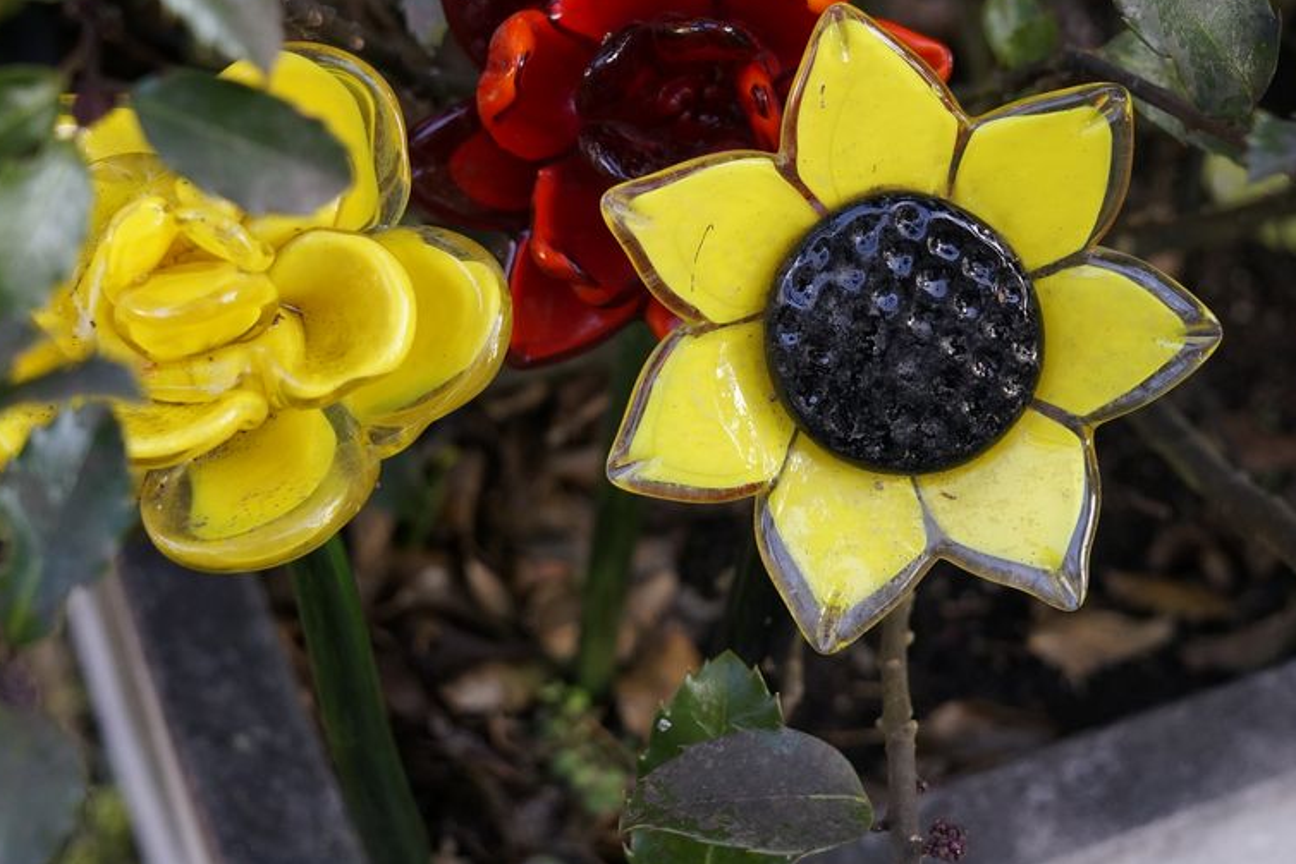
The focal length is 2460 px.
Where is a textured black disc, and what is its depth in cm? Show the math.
Location: (903, 334)
Endpoints: (829, 215), (977, 452)
Span in pixels = √((977 − 829)² + (452 − 215)²) = 279 px
Actual span ≈ 4.4 cm
Distance from the camera = focal length × actual span / span in pixels = 2460 × 4.4 / 279 = 38.8 cm
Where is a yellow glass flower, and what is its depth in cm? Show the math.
Location: (899, 334)
Endpoints: (781, 593), (1011, 105)
Span in pixels = √((1011 − 781)² + (593 − 105)²) = 539 px
Actual span ≈ 8.6 cm
Distance from the camera = focal length × actual span / span in pixels = 2460 × 8.6 / 539 = 39.3 cm
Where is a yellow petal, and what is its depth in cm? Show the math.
Location: (262, 493)
Endpoints: (150, 536), (366, 452)
Span in pixels = √((366 − 150)² + (536 − 452)²) = 232 px
Actual span ≈ 3.6 cm
Distance from the camera = focal length × actual span / span in pixels = 2460 × 3.6 / 232 = 38.2 cm
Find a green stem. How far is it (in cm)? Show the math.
Location: (611, 531)
Endpoints: (593, 696), (631, 325)
Span in pixels = √((631 − 593)² + (696 − 325)²) = 373 px
Actual span ≈ 8.9 cm
Distance from the camera = focal length × actual span / span in pixels = 2460 × 8.9 / 373 = 58.7 cm
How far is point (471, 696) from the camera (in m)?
0.64
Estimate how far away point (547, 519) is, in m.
0.70
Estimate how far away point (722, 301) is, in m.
0.39
